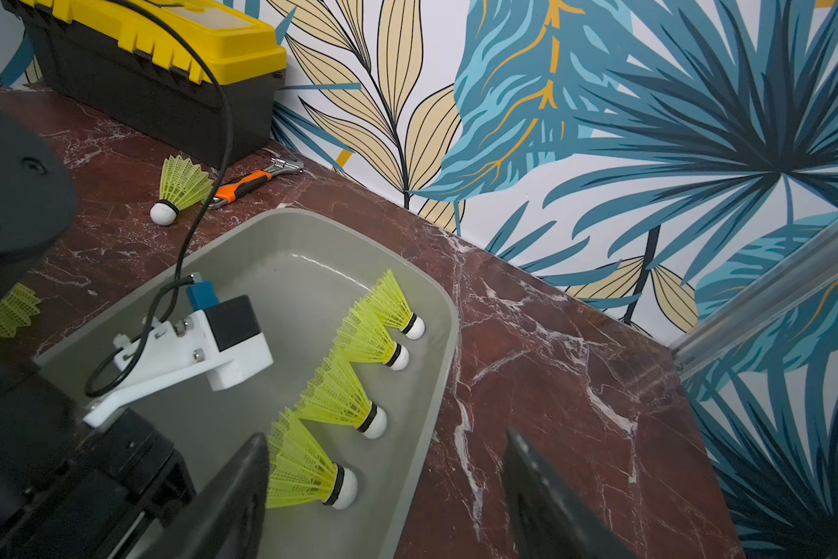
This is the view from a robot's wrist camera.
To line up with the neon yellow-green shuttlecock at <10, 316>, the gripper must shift left.
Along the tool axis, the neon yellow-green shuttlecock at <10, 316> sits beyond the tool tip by 16.6 cm.
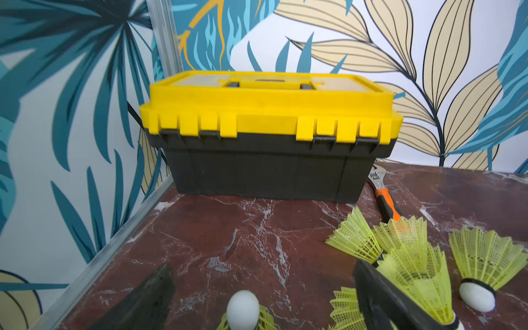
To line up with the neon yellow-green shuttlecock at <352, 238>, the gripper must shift right.
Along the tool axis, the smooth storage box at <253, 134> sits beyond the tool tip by 18.0 cm.
